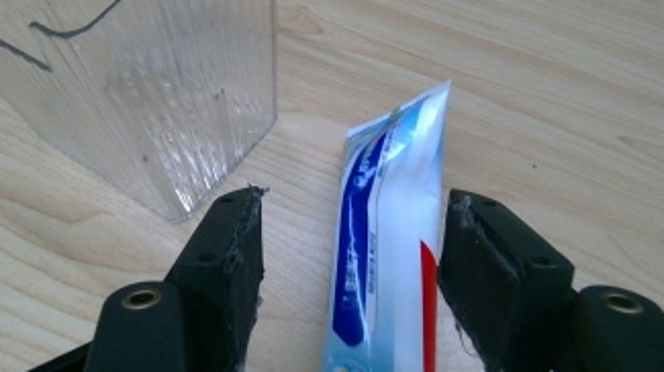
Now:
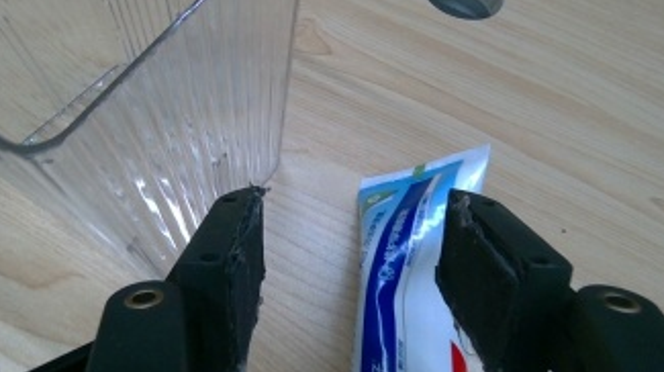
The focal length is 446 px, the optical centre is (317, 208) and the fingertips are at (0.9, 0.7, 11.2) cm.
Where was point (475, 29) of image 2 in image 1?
[451, 6]
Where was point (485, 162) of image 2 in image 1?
[445, 94]
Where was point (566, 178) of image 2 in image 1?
[537, 123]
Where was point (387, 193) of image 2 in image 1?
[367, 133]
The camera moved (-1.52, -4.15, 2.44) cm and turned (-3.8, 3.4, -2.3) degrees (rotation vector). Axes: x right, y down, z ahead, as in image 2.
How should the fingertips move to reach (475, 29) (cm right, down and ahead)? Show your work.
Match in image 1: (451, 6)
Lens distortion: small
With the camera's turn undone = (451, 6) rotated by (3.8, -3.4, 2.3) degrees = (435, -22)
Parallax in y = -22 - 29 = -51 px
Pixels from centre = -22 - 208 = -230 px
Depth = (focal length * move down - pixels from centre * move ahead) / parallax = (446 * (-4.15) - (-230) * 2.44) / (-51) = (-1850.9 - (-561.2)) / (-51) = -1289.7 / (-51) = 25.3 cm
Right of the camera = (x - centre x) * depth / focal length = (475 - 317) * 25.3 / 446 = 9.0 cm
Down from the camera = (y - centre y) * depth / focal length = (29 - 208) * 25.3 / 446 = -10.2 cm
Offset = (right, down, depth) - fingertips = (9.0, -10.2, 25.3) - (0.9, 0.7, 11.2) = (8.1, -10.9, 14.1) cm
Between the fingers? no
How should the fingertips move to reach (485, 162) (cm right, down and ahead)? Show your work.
Match in image 1: (445, 94)
Lens distortion: small
With the camera's turn undone = (445, 94) rotated by (3.8, -3.4, 2.3) degrees = (424, 69)
Parallax in y = 69 - 162 = -93 px
Pixels from centre = 69 - 208 = -139 px
Depth = (focal length * move down - pixels from centre * move ahead) / parallax = (446 * (-4.15) - (-139) * 2.44) / (-93) = (-1850.9 - (-339.16)) / (-93) = -1511.74 / (-93) = 16.3 cm
Right of the camera = (x - centre x) * depth / focal length = (485 - 317) * 16.3 / 446 = 6.1 cm
Down from the camera = (y - centre y) * depth / focal length = (162 - 208) * 16.3 / 446 = -1.7 cm
Offset = (right, down, depth) - fingertips = (6.1, -1.7, 16.3) - (0.9, 0.7, 11.2) = (5.2, -2.4, 5.1) cm
Between the fingers? no
